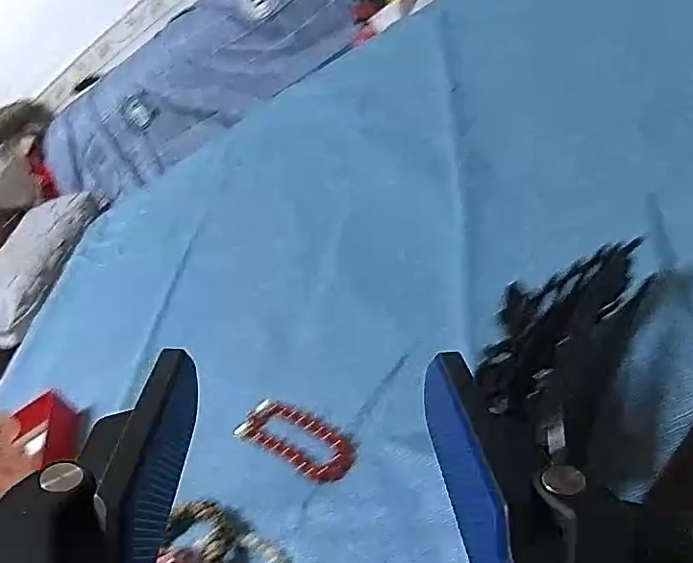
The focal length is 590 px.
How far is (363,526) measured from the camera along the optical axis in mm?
233

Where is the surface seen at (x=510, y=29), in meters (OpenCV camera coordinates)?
(0.143, -0.210, 0.455)

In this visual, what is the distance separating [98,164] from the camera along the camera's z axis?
193.9 cm

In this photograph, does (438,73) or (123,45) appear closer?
(438,73)

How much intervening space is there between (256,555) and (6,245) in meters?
1.99

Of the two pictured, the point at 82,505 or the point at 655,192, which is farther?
the point at 655,192

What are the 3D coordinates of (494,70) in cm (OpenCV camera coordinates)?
(11.7, -16.1, 42.7)

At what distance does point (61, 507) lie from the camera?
7.1 cm

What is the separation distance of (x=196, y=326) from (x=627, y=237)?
0.31 m

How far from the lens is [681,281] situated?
0.715 feet

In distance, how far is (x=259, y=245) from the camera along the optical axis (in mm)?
463

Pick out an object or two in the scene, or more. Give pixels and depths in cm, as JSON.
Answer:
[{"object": "black hair clip", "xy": [569, 314], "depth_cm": 20.5}]

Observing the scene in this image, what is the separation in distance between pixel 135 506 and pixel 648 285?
219mm

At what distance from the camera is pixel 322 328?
1.135ft

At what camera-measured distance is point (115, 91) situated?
1862mm

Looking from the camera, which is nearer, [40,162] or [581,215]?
[581,215]

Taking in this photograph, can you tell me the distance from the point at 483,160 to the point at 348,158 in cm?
14.5

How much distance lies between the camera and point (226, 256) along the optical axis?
0.49 metres
